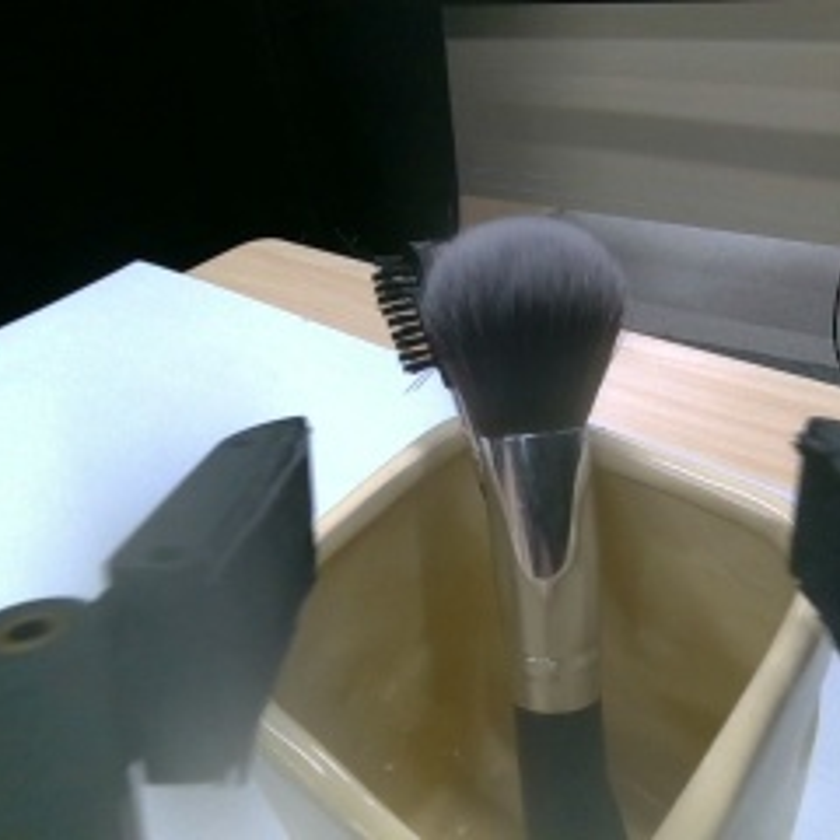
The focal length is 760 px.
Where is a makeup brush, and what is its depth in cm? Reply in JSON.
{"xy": [523, 288], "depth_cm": 12.6}
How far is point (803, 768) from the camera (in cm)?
13.0
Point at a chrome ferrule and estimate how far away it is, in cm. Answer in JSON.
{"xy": [533, 463], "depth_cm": 13.2}
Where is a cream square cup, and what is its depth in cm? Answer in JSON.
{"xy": [383, 733], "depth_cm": 16.7}
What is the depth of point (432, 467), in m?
0.150
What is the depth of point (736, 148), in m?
1.303
